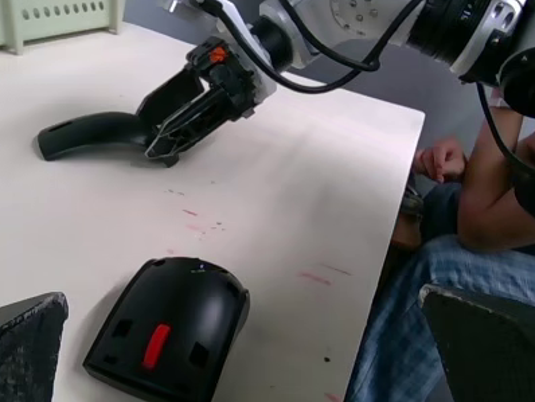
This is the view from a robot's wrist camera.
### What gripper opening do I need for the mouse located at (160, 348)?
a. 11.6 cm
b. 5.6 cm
b.

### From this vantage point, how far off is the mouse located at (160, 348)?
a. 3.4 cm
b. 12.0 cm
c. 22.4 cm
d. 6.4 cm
c.

